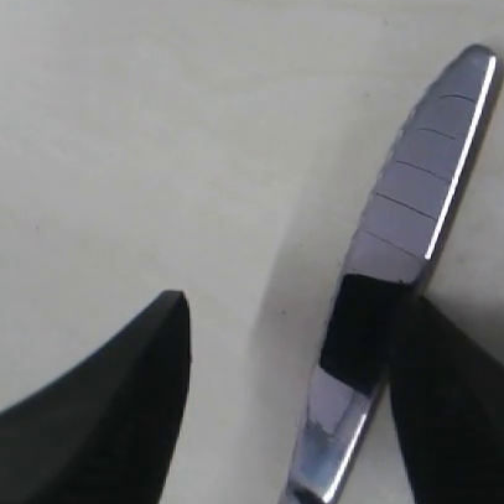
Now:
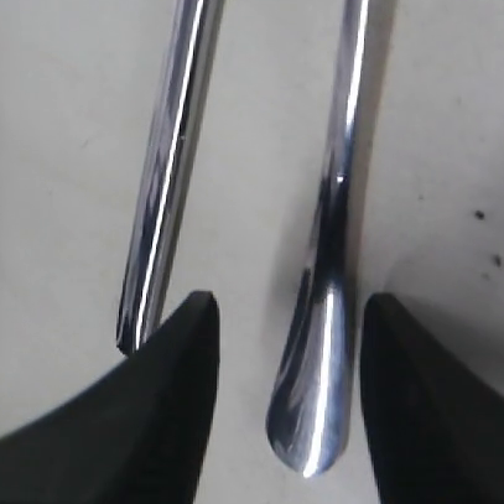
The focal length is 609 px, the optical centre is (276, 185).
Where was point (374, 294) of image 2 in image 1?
moved
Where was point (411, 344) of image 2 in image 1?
on the gripper
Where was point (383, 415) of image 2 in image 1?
on the gripper
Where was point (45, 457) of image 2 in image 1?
on the gripper
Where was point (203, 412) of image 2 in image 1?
on the gripper
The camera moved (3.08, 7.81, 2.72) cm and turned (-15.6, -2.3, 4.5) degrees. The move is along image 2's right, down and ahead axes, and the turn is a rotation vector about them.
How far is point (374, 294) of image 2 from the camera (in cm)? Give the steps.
Match in image 1: it moved, so can't triangulate
Depth ~ 11.4 cm
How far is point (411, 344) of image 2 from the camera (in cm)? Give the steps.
Match in image 1: it moves with the camera, so can't triangulate
Depth ~ 9.4 cm
